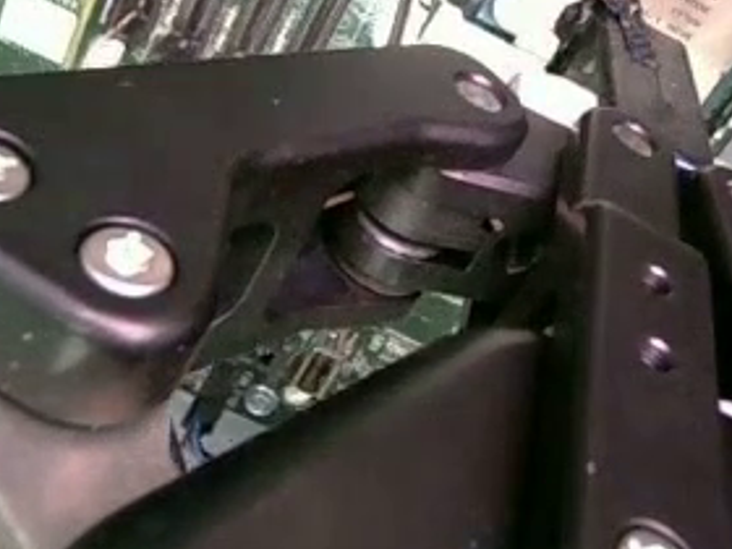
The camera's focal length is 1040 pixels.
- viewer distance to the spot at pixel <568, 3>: 6.4 in.
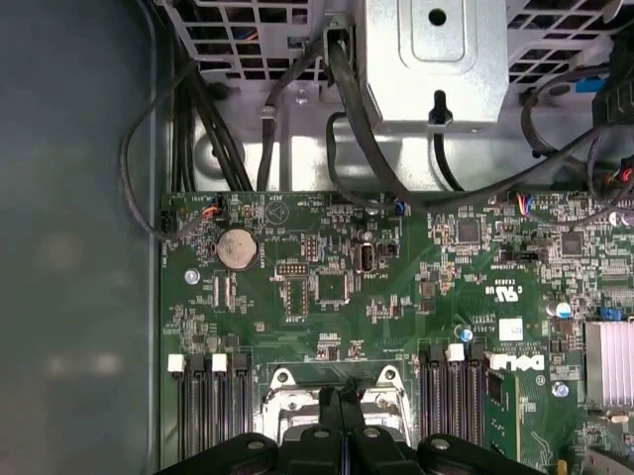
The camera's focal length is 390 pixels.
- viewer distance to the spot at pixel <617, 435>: 8.3 in.
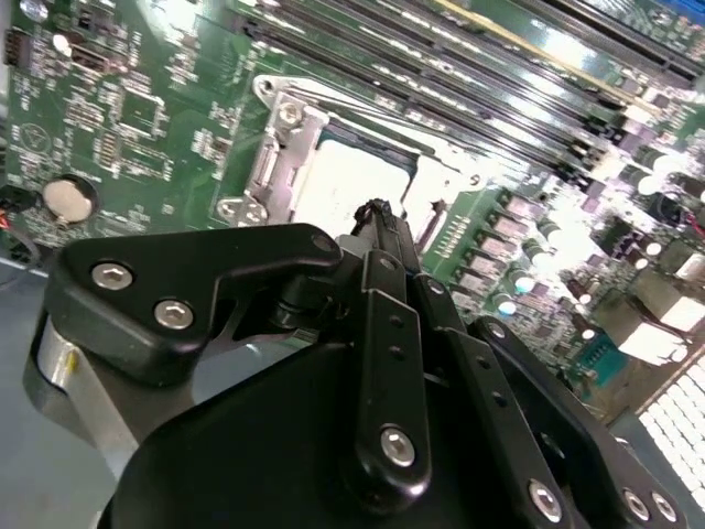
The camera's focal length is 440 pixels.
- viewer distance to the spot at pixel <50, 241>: 8.2 in.
